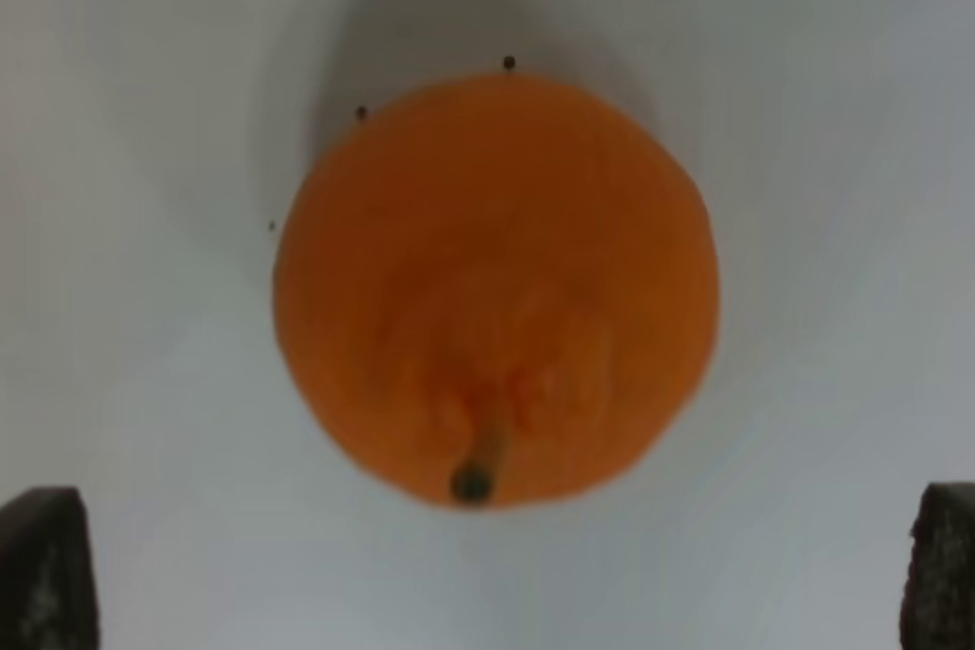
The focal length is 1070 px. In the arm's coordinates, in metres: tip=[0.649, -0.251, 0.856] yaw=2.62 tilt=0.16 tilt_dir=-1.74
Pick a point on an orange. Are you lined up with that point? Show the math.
Orange: pixel (498, 288)
Going straight down, the gripper lands at: (503, 418)
Offset right in the image ≈ -0.002 m
Offset up in the image ≈ 0.019 m
Image right, in the arm's axes = (cos(yaw), sin(yaw)) = (cos(2.62), sin(2.62)) = (-0.867, 0.498)
Image up, in the arm's axes = (-sin(yaw), cos(yaw)) = (-0.498, -0.867)
Move = offset right × image right + offset up × image up = -0.002 × (-0.867, 0.498) + 0.019 × (-0.498, -0.867) = (-0.008, -0.017) m
Goal = tip + move = (0.649, -0.251) + (-0.008, -0.017) = (0.641, -0.268) m
Length of the move = √((-0.008)² + (-0.017)²) = 0.019 m
Lined up (within 0.02 m)? 0.019 < 0.02, so yes
